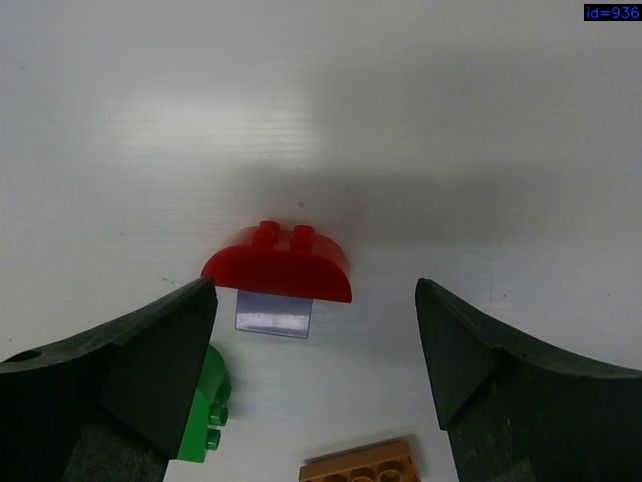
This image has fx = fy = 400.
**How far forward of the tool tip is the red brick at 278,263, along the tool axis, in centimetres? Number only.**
1.3

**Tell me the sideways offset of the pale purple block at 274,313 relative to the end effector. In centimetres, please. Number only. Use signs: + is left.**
1.7

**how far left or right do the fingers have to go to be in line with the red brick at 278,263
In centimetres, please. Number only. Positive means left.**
1.5

